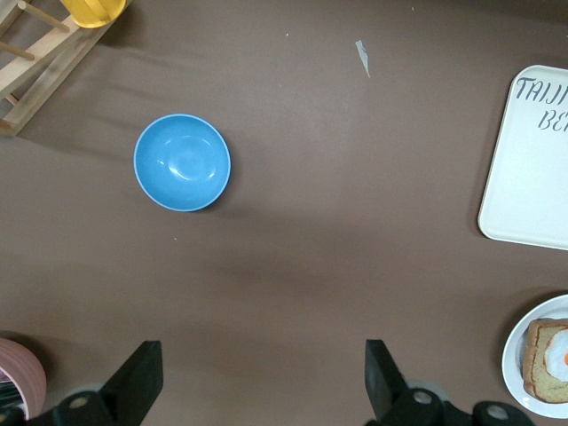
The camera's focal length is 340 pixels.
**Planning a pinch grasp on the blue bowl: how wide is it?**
13.3 centimeters.

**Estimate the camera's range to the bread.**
53.9 centimeters.

